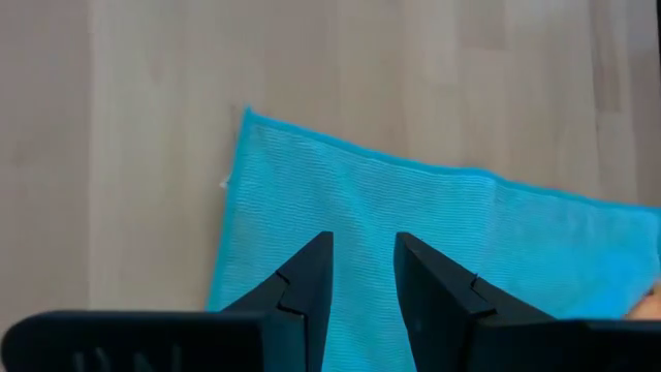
### What side-to-side motion aligns the claw with the light-blue towel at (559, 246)? No need to be exact. Answer in a sentence.
It's 172 mm right.

### How much approach distance remains between the fingertips and the light-blue towel? No need to be exact. Tell me briefly.
Close to 140 mm.

